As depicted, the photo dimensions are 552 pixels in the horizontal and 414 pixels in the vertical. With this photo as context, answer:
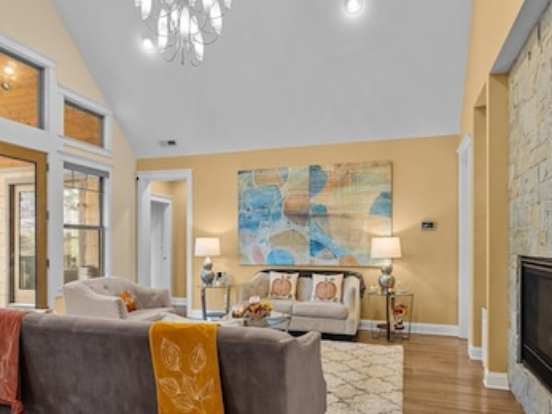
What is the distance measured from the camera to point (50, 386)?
2244mm

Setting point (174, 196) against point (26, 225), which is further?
point (174, 196)

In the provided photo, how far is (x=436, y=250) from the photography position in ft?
18.2

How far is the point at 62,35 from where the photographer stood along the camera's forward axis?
577cm

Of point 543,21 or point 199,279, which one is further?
point 199,279

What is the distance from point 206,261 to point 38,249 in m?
2.22

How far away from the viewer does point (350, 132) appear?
598cm

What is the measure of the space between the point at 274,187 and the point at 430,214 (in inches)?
90.3

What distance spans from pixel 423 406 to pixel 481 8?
356 cm

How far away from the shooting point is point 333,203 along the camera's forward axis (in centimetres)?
598

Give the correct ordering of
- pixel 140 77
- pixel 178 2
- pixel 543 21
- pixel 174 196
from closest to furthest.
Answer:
pixel 543 21 < pixel 178 2 < pixel 140 77 < pixel 174 196

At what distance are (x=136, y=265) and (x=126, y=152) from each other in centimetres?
193

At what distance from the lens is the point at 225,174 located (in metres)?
6.69

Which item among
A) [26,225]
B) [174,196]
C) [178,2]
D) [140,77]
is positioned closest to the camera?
[178,2]

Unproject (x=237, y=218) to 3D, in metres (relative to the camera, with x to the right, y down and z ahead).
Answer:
(-0.62, 0.22, 6.52)

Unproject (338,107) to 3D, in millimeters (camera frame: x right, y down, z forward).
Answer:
(852, -1340, 5760)

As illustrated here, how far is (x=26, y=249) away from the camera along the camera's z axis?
5068 mm

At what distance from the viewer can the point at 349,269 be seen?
5.85 meters

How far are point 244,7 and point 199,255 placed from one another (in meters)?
3.54

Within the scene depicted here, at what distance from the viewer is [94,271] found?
624cm

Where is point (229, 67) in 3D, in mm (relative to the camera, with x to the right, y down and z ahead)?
(-625, -1839, 5657)

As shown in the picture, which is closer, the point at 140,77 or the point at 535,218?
the point at 535,218

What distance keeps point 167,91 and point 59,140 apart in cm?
165
